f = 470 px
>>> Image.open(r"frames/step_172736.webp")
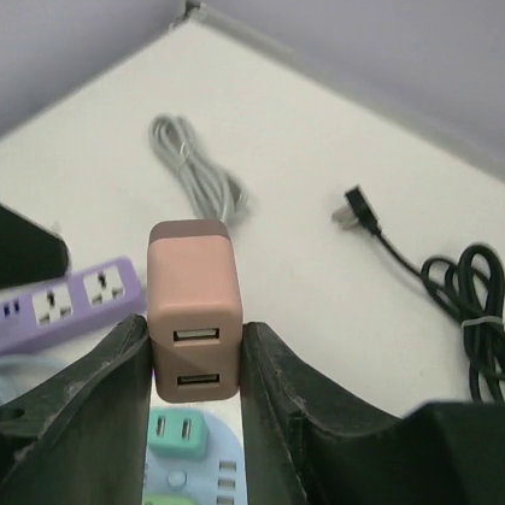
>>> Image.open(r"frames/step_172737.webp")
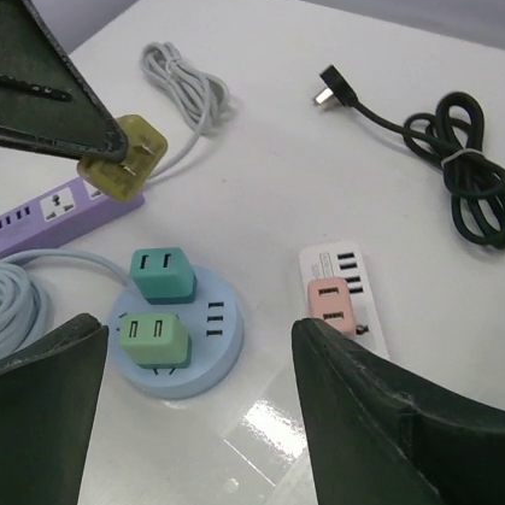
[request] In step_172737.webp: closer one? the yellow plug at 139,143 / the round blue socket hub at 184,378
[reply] Pretty sure it's the yellow plug.
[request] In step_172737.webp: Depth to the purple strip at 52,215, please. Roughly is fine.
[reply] 467 millimeters.
